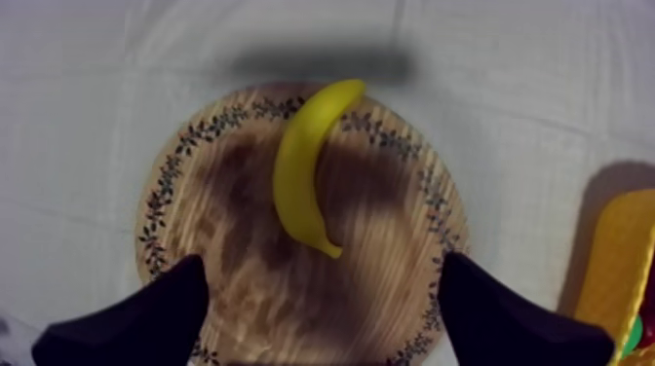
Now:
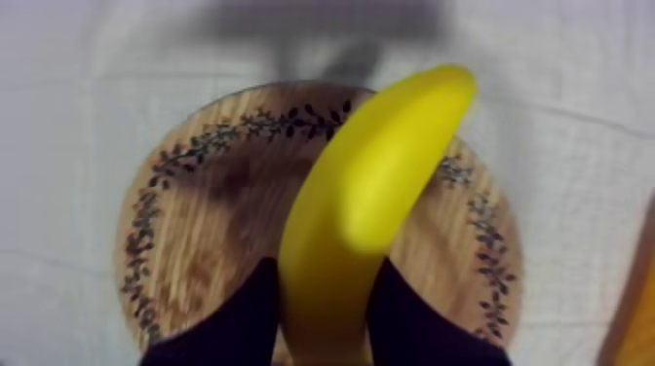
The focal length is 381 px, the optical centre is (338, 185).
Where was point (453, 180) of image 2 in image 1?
[406, 155]
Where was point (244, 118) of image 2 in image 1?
[254, 104]
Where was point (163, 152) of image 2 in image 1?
[190, 126]
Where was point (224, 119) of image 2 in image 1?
[239, 104]
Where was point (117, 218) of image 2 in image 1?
[143, 180]
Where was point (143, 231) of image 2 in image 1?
[165, 189]
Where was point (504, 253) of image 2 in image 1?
[448, 217]
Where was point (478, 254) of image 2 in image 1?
[427, 216]
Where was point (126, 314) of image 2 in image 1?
[139, 262]
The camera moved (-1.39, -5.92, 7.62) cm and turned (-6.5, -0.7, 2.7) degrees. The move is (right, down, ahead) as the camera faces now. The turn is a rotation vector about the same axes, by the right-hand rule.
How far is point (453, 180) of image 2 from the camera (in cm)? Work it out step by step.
In image 1: (406, 155)
Lens distortion: small
Without the rotation = (406, 155) rotated by (6.5, 0.7, -2.7) degrees = (409, 107)
Parallax in y = 107 − 180 = -73 px
Pixels from centre = 107 − 185 = -78 px
Depth = (focal length × move down − pixels from centre × move ahead) / parallax = (381 × (-5.92) − (-78) × 7.62) / (-73) = (-2255.52 − (-594.36)) / (-73) = -1661.16 / (-73) = 22.8 cm
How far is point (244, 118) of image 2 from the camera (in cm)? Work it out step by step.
In image 1: (254, 104)
Lens distortion: small
Without the rotation = (254, 104) rotated by (6.5, 0.7, -2.7) degrees = (252, 62)
Parallax in y = 62 − 118 = -56 px
Pixels from centre = 62 − 185 = -123 px
Depth = (focal length × move down − pixels from centre × move ahead) / parallax = (381 × (-5.92) − (-123) × 7.62) / (-56) = (-2255.52 − (-937.26)) / (-56) = -1318.26 / (-56) = 23.5 cm
